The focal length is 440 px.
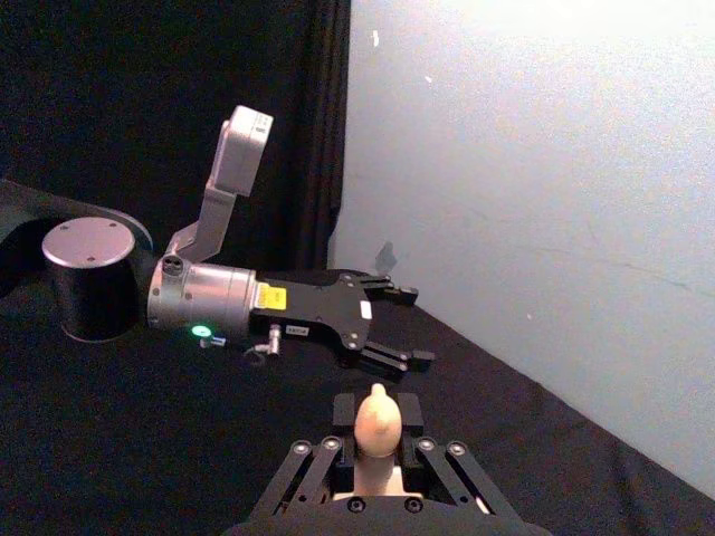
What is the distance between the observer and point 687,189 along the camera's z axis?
0.407m

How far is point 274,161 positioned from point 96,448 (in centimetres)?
73.7

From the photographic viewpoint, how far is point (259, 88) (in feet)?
3.032

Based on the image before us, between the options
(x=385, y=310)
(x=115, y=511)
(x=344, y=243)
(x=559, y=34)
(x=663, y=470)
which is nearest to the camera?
(x=115, y=511)

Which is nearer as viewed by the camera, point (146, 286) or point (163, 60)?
point (146, 286)

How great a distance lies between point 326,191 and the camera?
3.222 feet

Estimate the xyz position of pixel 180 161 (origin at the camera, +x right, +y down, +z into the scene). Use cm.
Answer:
(-36.1, -22.1, 90.6)

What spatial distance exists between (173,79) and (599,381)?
2.883 ft

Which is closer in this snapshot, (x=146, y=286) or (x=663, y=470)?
(x=146, y=286)

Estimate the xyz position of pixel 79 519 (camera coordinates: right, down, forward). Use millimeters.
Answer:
(-187, 171, 296)

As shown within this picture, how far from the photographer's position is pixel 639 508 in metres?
0.369

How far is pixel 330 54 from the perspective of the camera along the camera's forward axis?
3.006 feet

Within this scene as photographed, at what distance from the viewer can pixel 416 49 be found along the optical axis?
73.9 centimetres

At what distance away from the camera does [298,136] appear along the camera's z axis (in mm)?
983

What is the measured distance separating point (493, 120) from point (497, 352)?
1.061 ft

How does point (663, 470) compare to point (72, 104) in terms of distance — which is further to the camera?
point (72, 104)

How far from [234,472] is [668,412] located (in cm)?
41.6

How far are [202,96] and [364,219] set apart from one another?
41.1 cm

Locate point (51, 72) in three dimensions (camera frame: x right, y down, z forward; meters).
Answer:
(-0.534, -0.346, 0.768)

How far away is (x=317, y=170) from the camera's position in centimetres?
96.9

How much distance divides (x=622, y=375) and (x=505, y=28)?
1.492 feet

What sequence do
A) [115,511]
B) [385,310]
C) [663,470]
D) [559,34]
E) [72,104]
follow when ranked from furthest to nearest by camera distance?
[72,104] → [385,310] → [559,34] → [663,470] → [115,511]

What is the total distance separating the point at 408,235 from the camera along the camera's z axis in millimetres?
784
